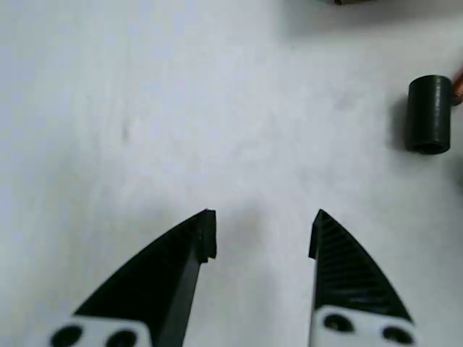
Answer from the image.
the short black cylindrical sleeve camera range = 5.8 inches.
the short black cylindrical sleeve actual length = 1.4 inches.
